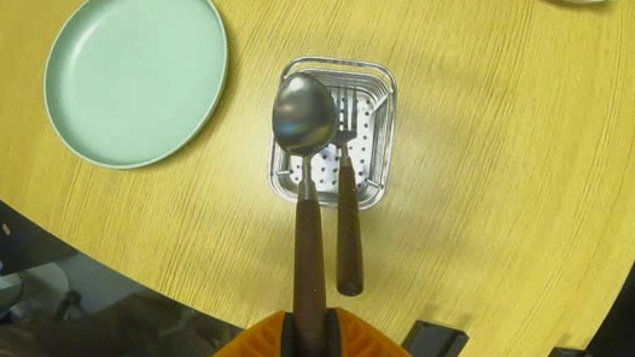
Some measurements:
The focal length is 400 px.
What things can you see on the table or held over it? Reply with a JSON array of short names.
["plate", "metal basket", "spoon", "fork"]

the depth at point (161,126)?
35.1 centimeters from the camera.

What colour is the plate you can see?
Pale green

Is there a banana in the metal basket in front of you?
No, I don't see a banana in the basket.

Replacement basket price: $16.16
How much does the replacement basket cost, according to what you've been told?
$16.16

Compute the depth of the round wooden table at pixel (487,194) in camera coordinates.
34.5 centimeters, roughly.

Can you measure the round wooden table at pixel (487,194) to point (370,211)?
Just about 11.2 centimeters.

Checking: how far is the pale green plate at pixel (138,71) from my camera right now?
That's 35.0 centimeters.

